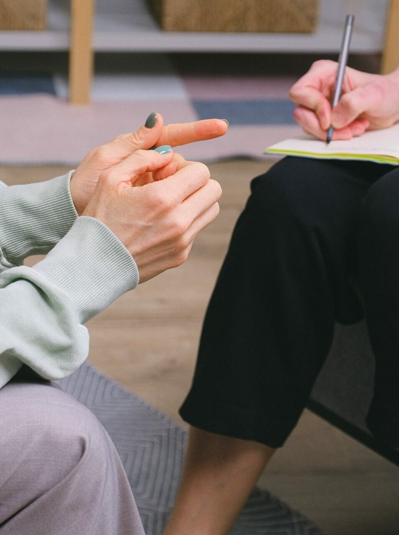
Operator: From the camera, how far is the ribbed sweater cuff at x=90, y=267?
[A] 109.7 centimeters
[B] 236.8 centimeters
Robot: A
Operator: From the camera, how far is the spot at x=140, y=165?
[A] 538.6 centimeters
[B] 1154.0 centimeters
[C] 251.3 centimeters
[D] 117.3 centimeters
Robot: D
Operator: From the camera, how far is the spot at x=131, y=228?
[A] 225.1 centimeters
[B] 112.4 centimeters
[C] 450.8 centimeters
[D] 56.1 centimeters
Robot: B
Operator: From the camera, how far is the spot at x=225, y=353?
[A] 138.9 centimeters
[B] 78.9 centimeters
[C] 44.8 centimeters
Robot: A
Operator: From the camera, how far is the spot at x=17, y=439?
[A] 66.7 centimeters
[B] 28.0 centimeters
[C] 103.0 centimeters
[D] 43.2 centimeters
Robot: C
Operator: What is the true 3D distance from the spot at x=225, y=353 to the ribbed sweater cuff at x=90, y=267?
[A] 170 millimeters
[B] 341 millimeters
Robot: B
